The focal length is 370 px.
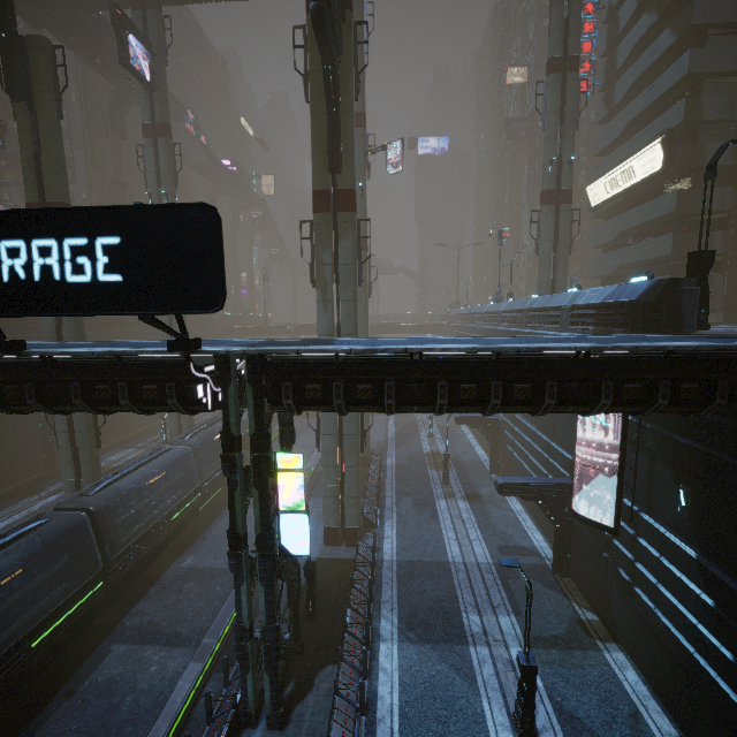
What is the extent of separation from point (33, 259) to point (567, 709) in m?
19.3

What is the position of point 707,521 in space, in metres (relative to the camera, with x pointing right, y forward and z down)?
(9.58, 10.41, 4.31)

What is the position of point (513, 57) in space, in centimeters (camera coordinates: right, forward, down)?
(2386, 6084, -5143)

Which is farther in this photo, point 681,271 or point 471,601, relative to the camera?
point 681,271

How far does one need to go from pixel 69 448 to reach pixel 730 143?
3423cm

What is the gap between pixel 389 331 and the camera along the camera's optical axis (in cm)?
6419

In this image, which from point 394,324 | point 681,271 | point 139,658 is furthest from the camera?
point 394,324

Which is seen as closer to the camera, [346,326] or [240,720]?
[240,720]

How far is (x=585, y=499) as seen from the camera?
1661 centimetres

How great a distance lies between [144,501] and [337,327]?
13687 mm

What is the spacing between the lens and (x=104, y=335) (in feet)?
128

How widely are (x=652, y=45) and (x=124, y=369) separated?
42.5 metres

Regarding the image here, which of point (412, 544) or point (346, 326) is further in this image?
point (412, 544)

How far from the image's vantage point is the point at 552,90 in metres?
26.7

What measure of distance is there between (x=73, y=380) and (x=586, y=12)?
168 ft

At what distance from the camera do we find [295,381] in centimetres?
994

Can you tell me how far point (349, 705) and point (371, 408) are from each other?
32.9ft

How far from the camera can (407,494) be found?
27016 mm

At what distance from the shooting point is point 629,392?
9141 millimetres

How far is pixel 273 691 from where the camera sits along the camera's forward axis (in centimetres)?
1141

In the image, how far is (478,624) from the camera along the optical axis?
15.5 meters

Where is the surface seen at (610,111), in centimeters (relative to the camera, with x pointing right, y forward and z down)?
(2261, 3438, -2401)

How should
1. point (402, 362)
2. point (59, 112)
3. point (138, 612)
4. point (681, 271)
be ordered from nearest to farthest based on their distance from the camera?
1. point (402, 362)
2. point (138, 612)
3. point (59, 112)
4. point (681, 271)
